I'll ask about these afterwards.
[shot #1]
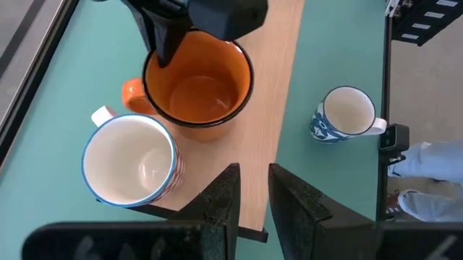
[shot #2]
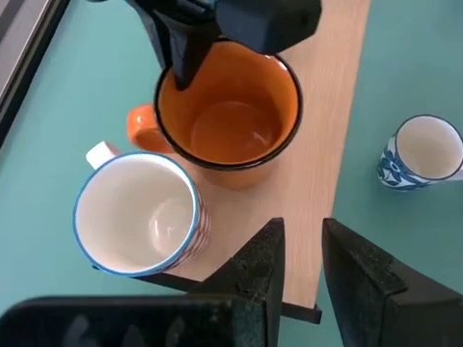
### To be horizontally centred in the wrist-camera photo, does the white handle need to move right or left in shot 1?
right

